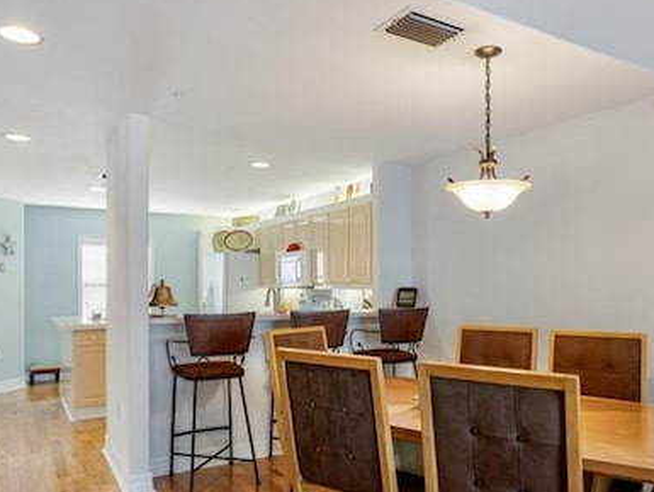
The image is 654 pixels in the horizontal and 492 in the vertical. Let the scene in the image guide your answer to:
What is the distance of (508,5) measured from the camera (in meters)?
2.26

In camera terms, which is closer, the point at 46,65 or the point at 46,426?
the point at 46,65

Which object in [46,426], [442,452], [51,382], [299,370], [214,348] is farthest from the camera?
[51,382]

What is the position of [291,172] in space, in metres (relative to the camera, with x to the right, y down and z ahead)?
(-0.34, -0.72, 5.35)

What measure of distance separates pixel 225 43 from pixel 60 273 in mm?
6322

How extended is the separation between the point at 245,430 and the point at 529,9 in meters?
3.35

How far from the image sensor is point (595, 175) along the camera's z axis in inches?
134

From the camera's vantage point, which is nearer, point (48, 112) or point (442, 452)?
point (442, 452)

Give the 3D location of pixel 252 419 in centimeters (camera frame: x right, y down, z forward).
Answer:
(-57, 135, 409)

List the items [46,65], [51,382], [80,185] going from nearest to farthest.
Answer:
[46,65] < [80,185] < [51,382]

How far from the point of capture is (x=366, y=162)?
4.81 m

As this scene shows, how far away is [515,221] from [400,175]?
50.6 inches

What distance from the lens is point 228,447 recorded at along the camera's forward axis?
388 cm

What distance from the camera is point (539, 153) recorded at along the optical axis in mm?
3802

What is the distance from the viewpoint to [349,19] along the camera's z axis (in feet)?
7.38

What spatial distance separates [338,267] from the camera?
5.44 m

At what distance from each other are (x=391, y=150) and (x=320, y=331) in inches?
79.1

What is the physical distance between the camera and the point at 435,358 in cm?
460

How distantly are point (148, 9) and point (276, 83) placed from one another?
2.88 feet

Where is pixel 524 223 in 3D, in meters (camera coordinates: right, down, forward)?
(1.43, -0.16, 3.87)

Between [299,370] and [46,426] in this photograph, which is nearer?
[299,370]

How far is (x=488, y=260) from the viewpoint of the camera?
4143 mm

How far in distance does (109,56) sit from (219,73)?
0.52 metres
